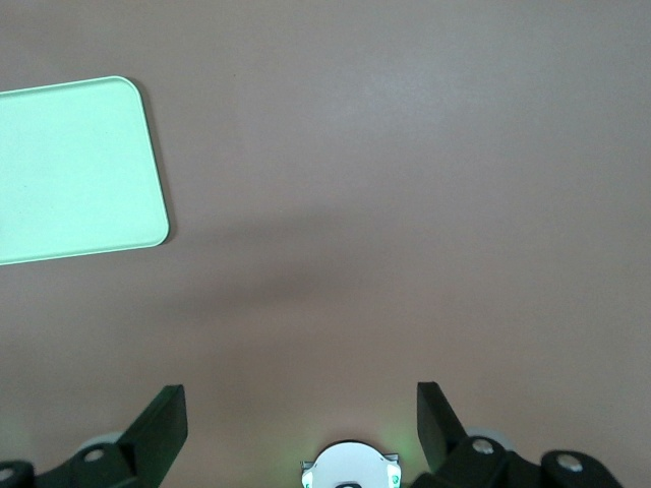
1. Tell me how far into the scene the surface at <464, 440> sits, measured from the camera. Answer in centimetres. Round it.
Approximately 11 cm.
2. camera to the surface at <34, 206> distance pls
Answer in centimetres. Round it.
Approximately 64 cm.
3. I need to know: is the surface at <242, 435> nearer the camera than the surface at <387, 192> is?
No.
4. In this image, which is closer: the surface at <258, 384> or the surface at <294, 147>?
The surface at <294, 147>.
